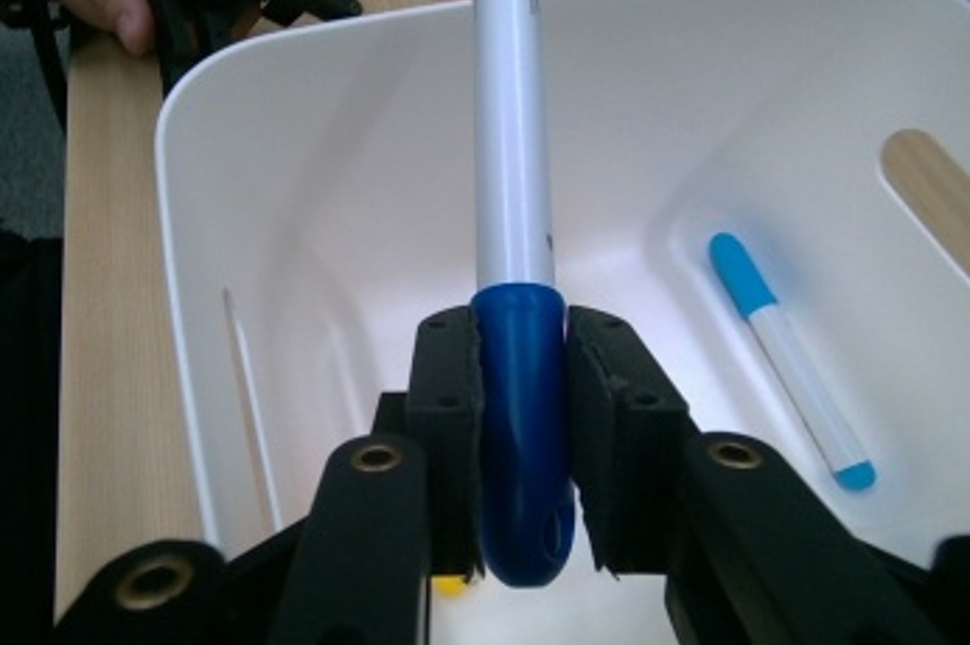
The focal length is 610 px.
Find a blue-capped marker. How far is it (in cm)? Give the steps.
Location: (752, 298)
Opposite edges: (718, 237), (863, 487)
Span in pixels = √((863 - 718)² + (487 - 237)²) = 289 px
Physical span ≈ 13.0 cm
Distance from the camera = focal length · physical span / span in pixels = 610 · 13.0 / 289 = 27.4 cm
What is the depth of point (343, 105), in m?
0.190
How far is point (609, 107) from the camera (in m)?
0.235
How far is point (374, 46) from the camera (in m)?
0.177
